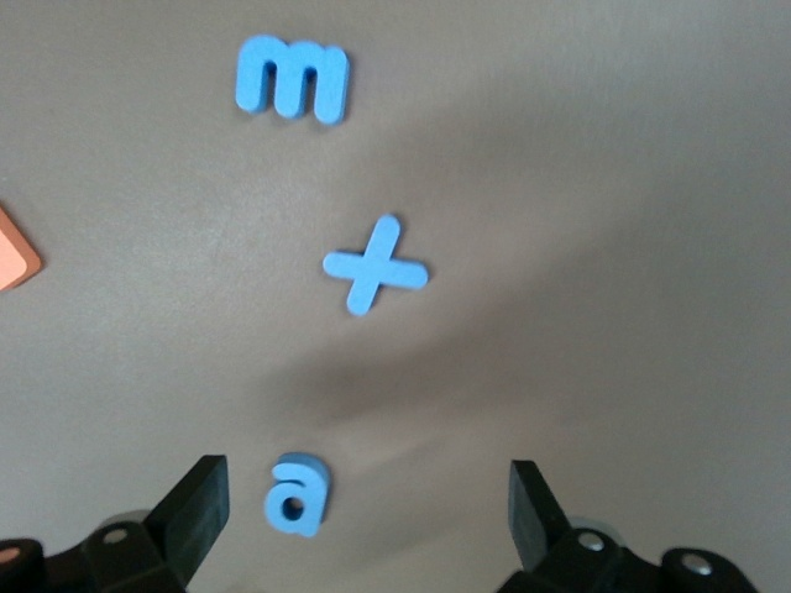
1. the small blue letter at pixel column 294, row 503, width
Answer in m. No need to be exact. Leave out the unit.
0.02
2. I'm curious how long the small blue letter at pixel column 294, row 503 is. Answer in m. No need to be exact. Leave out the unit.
0.04
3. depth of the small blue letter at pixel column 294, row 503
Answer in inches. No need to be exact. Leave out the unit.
8
